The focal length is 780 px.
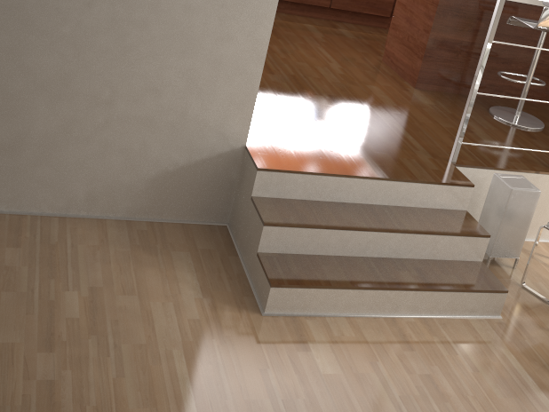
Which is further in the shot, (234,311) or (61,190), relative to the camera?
(61,190)

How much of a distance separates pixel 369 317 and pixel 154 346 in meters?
1.02

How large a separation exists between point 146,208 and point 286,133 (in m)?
0.84

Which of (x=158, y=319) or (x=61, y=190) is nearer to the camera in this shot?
(x=158, y=319)

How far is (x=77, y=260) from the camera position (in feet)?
11.7

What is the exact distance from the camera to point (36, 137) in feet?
11.9

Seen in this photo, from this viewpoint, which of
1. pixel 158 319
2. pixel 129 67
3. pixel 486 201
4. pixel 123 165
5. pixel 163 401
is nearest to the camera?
pixel 163 401

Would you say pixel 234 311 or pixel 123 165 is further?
pixel 123 165

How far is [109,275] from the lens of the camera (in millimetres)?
3522

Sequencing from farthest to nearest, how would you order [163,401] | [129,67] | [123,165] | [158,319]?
[123,165]
[129,67]
[158,319]
[163,401]

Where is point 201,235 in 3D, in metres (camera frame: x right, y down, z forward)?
(-0.36, 0.14, 3.99)

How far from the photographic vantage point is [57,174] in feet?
12.3

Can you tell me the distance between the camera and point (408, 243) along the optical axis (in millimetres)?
3870

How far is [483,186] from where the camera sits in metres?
4.47

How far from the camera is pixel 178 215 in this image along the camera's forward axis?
4033 millimetres

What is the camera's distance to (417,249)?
3.90 m

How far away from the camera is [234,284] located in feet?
12.0

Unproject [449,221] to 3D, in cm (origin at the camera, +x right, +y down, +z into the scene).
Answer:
(89, 8, 403)

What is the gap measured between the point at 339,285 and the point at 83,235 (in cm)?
121

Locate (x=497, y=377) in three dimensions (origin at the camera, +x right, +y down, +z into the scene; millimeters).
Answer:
(946, 713, 3482)

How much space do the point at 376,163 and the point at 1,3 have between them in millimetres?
2003

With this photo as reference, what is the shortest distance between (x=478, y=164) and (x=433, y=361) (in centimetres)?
136

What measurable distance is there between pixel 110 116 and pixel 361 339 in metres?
1.52
